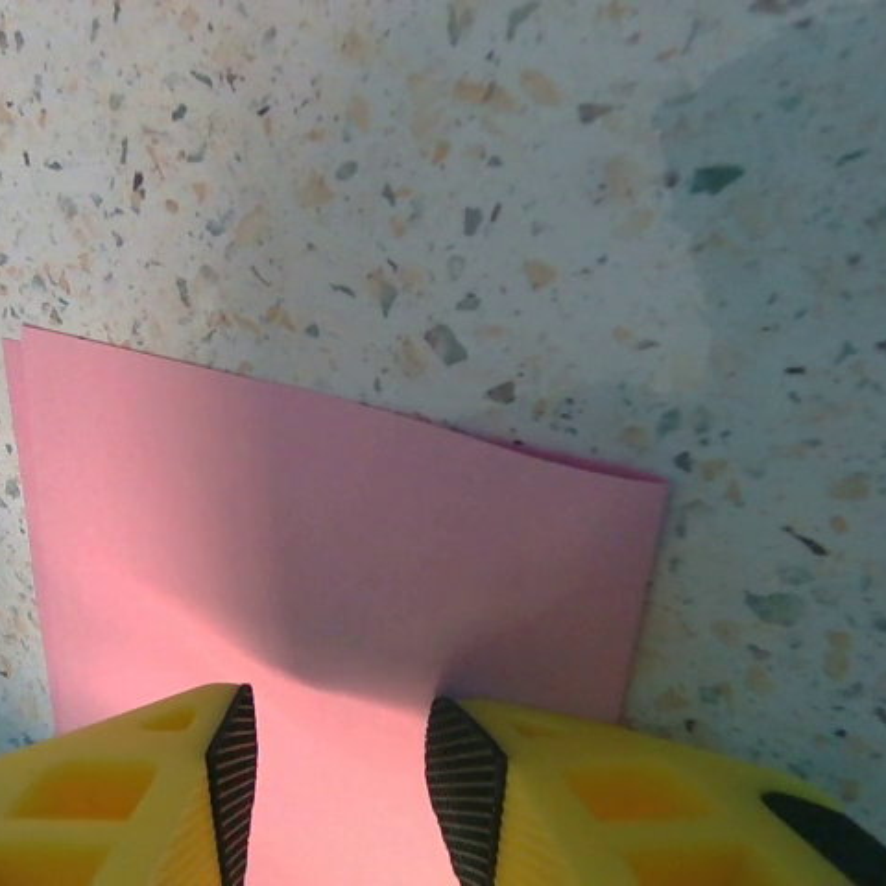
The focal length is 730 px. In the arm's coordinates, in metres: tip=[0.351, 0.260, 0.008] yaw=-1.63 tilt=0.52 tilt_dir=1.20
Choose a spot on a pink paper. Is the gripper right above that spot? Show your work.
Pink paper: pixel (357, 562)
Spot straight below the gripper: (368, 704)
Offset right in the picture ≈ -0.001 m
Offset up in the picture ≈ 0.021 m
Picture right, in the arm's axes = (cos(yaw), sin(yaw)) = (cos(-1.63), sin(-1.63)) = (-0.059, -0.998)
Picture up, in the arm's axes = (-sin(yaw), cos(yaw)) = (0.998, -0.059)
Move = offset right × picture right + offset up × picture up = -0.001 × (-0.059, -0.998) + 0.021 × (0.998, -0.059) = (0.021, 0.000) m
Goal = tip + move = (0.351, 0.260) + (0.021, 0.000) = (0.372, 0.260) m
Distance to move = √(0.021² + 0.000²) = 0.021 m
Lined up (within 0.02 m)? 0.021 ≥ 0.02, so no
